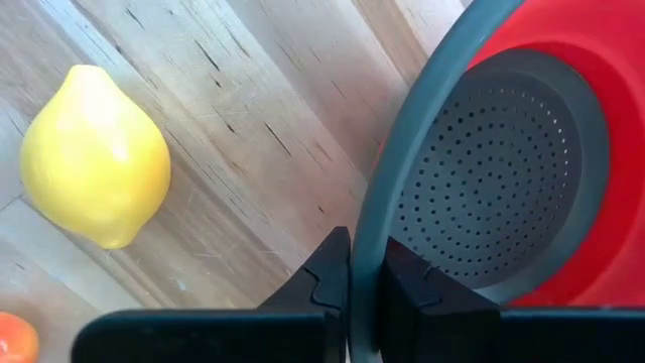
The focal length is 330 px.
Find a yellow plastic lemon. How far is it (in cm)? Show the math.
Pixel: (95, 156)
Edges: (53, 222), (137, 106)
Apparent size = sqrt((137 - 53)^2 + (222 - 106)^2) = 143 px
Actual size: about 5.2 cm
Distance from the camera = focal length * actual size / apparent size = 330 * 5.2 / 143 = 12.0 cm
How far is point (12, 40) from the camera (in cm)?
13.2
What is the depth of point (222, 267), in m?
0.17
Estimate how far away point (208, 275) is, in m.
0.17
